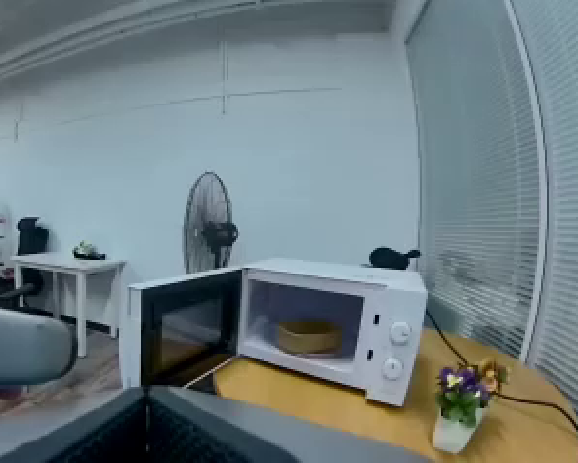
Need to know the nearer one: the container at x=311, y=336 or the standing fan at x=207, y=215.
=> the container
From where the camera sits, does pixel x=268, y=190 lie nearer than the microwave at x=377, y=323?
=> no
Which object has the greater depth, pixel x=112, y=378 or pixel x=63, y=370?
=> pixel x=112, y=378
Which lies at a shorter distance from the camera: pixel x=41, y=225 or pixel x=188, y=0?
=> pixel x=188, y=0
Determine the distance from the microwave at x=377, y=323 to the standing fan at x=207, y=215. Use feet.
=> roughly 4.5 feet
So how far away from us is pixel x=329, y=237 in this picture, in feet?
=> roughly 7.2 feet
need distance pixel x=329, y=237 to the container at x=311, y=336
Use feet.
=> roughly 4.9 feet
